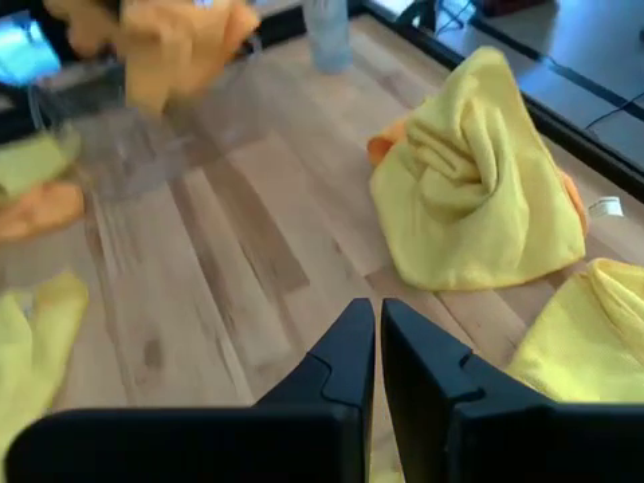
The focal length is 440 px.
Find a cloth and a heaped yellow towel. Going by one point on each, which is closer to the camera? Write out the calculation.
Cloth: pixel (482, 212), depth: about 36.4 cm
Heaped yellow towel: pixel (619, 346), depth: about 31.3 cm
Comparison: 31.3 < 36.4
Answer: heaped yellow towel
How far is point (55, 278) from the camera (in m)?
0.423
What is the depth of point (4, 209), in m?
0.493
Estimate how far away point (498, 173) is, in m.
0.371
